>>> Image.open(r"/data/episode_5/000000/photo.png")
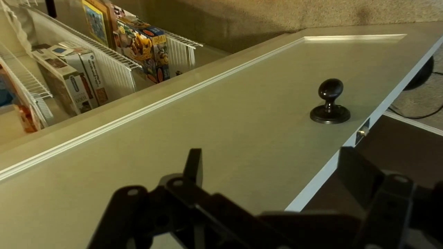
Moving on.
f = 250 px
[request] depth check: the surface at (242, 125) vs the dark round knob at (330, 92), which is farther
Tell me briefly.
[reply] The surface at (242, 125).
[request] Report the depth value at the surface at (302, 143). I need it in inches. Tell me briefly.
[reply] About 16.0 inches.
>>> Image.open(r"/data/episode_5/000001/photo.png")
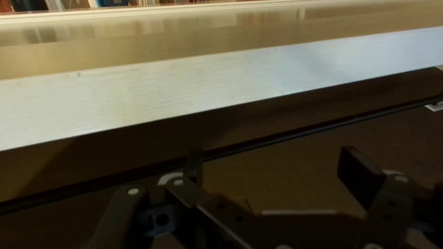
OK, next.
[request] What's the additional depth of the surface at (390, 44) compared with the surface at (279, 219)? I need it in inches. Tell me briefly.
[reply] That's about 3.9 inches.
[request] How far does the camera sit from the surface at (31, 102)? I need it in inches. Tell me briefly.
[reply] About 4.7 inches.
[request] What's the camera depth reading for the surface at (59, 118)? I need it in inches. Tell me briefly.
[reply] 5.1 inches.
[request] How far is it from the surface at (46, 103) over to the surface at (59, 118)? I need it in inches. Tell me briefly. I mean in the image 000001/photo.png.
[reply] Just about 0.4 inches.
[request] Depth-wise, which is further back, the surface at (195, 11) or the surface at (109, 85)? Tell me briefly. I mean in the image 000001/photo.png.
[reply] the surface at (195, 11)
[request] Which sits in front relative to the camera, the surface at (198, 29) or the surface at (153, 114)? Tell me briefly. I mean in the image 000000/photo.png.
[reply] The nearer one is the surface at (153, 114).
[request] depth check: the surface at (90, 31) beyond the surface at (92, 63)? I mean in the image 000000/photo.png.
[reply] yes
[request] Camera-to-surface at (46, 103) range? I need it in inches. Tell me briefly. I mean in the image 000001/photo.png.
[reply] I'd say 4.8 inches.
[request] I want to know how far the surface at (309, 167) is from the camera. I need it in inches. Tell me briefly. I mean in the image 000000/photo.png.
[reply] Around 13.8 inches.
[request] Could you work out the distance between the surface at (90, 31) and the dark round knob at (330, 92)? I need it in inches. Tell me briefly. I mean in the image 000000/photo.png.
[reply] 70.5 inches
